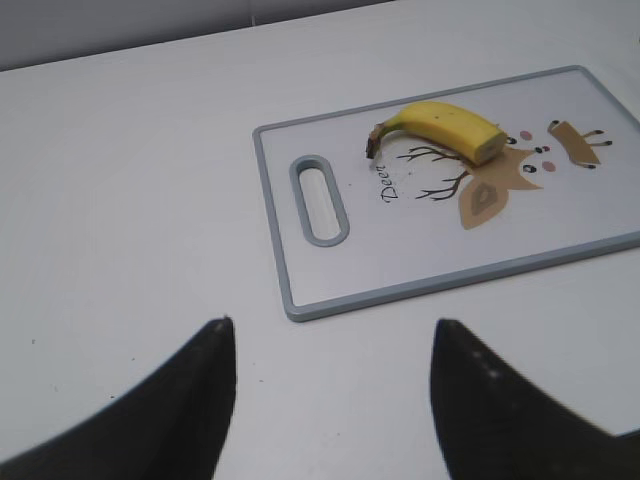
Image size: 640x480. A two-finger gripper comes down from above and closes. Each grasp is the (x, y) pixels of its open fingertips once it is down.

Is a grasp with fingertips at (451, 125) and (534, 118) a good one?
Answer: No

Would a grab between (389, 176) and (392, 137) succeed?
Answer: No

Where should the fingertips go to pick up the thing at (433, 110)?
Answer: [[434, 158], [519, 144]]

